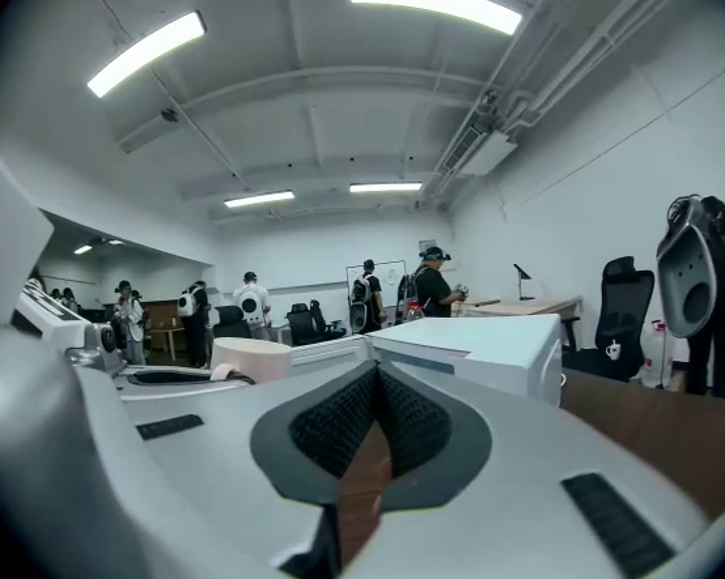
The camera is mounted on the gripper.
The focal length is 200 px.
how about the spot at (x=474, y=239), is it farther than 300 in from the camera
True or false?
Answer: False
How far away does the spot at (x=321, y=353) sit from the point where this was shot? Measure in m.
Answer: Approx. 0.533 m
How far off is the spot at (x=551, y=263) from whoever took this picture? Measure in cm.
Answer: Approx. 197.0 cm
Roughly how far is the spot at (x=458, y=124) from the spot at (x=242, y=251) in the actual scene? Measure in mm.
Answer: Approx. 5032 mm
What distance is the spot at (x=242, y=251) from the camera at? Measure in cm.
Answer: Approx. 427.9 cm
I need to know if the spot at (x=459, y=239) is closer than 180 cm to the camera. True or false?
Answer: False
